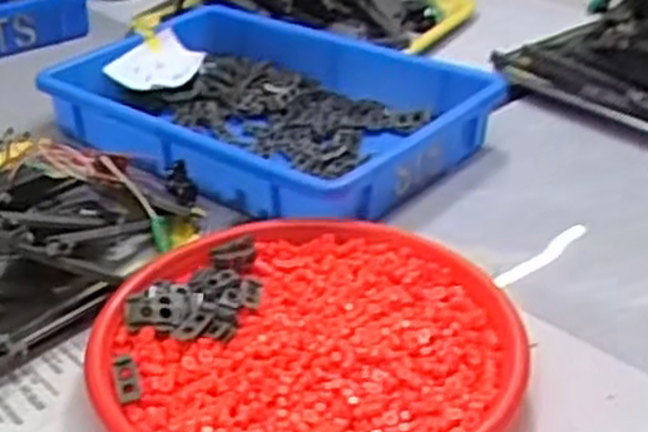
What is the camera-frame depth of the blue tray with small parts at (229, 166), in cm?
82.2
